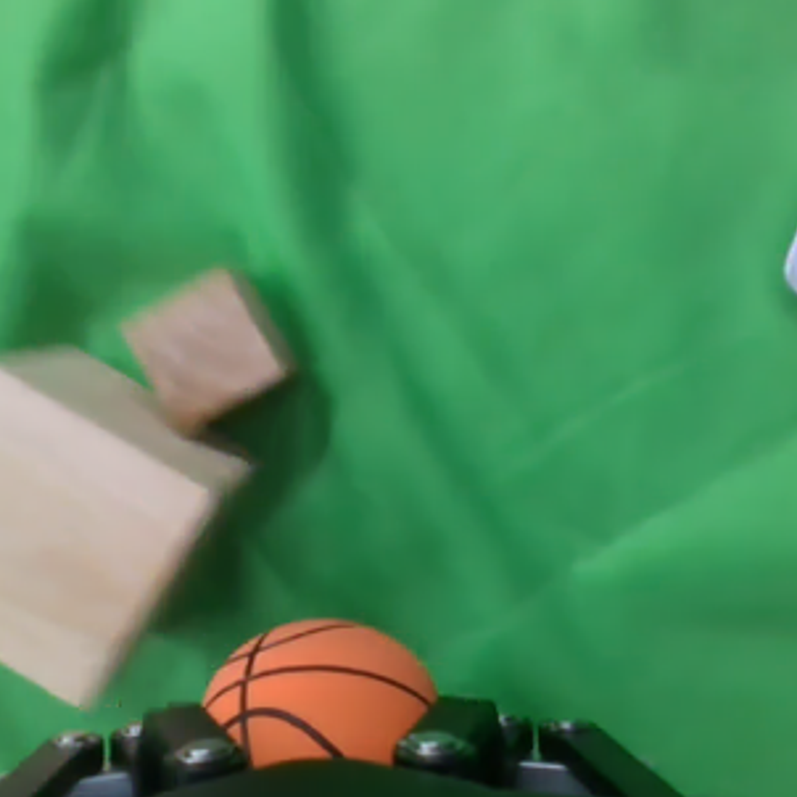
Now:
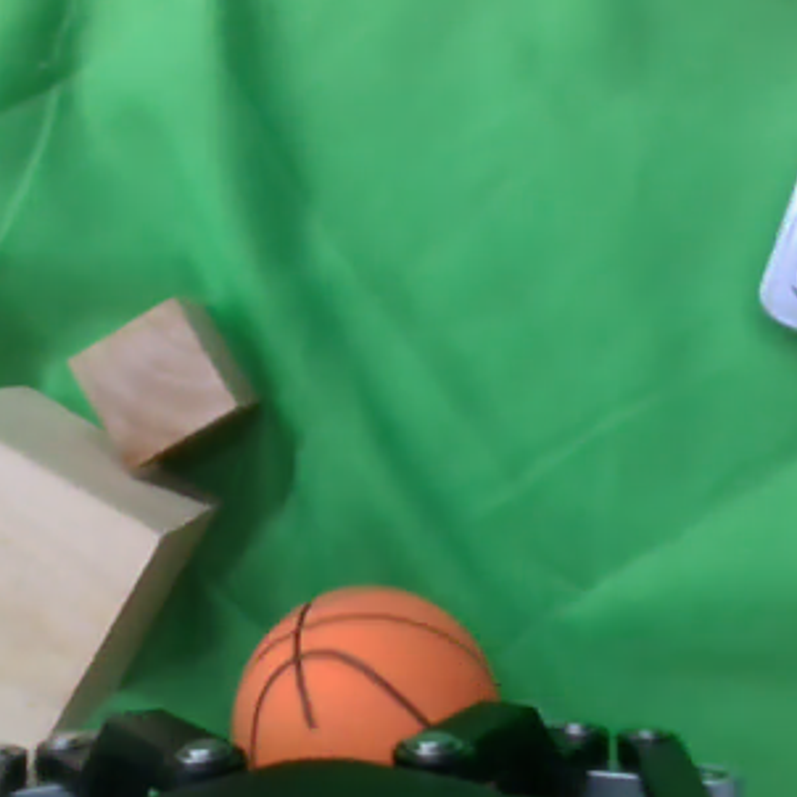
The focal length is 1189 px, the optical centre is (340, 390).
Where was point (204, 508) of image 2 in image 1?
[246, 465]
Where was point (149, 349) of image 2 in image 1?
[198, 317]
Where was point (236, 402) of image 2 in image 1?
[278, 368]
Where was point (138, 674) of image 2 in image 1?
[175, 620]
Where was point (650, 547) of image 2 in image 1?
[671, 510]
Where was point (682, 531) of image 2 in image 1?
[701, 496]
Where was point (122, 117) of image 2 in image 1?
[171, 91]
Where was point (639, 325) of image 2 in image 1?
[665, 299]
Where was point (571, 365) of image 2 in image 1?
[599, 336]
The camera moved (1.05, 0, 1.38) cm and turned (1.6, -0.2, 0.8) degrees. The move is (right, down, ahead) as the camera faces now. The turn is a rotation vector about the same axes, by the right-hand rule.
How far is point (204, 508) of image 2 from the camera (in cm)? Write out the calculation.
In image 1: (246, 465)
Lens distortion: small
Without the rotation = (246, 465) rotated by (-1.6, 0.2, -0.8) degrees = (251, 500)
Shift in x = 251 - 204 = 47 px
Pixels from centre = 251 - 340 = -89 px
Depth = (focal length × move right - pixels from centre × move ahead) / shift = (1189 × 1.05 - (-89) × 1.38) / 47 = (1248.45 - (-122.82)) / 47 = 1371.27 / 47 = 29.2 cm
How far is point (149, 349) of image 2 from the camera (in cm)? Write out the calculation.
In image 1: (198, 317)
Lens distortion: small
Without the rotation = (198, 317) rotated by (-1.6, 0.2, -0.8) degrees = (202, 352)
Shift in x = 202 - 149 = 53 px
Pixels from centre = 202 - 340 = -138 px
Depth = (focal length × move right - pixels from centre × move ahead) / shift = (1189 × 1.05 - (-138) × 1.38) / 53 = (1248.45 - (-190.44)) / 53 = 1438.89 / 53 = 27.1 cm
